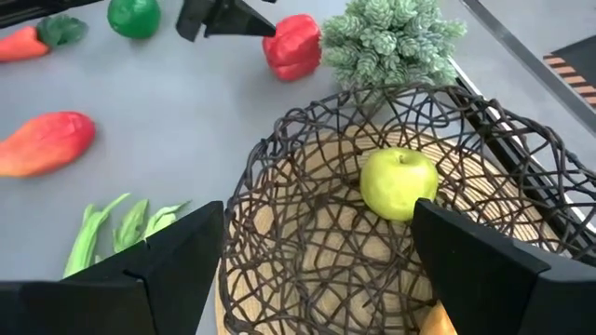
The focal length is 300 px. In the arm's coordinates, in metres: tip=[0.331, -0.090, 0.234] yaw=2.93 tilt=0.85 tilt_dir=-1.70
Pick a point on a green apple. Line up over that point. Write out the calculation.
Green apple: pixel (399, 182)
Spot straight below the gripper: (326, 286)
Gap right in the picture ≈ 0.071 m
Gap up in the picture ≈ 0.081 m
Picture right, in the arm's axes = (cos(yaw), sin(yaw)) = (cos(2.93), sin(2.93)) = (-0.978, 0.210)
Picture up, in the arm's axes = (-sin(yaw), cos(yaw)) = (-0.210, -0.978)
Move = gap right × picture right + gap up × picture up = 0.071 × (-0.978, 0.210) + 0.081 × (-0.210, -0.978) = (-0.086, -0.064) m
Goal = tip + move = (0.331, -0.090) + (-0.086, -0.064) = (0.245, -0.154) m
Length of the move = √((-0.086)² + (-0.064)²) = 0.107 m
Lined up already (within 0.02 m)? 0.107 ≥ 0.02, so no
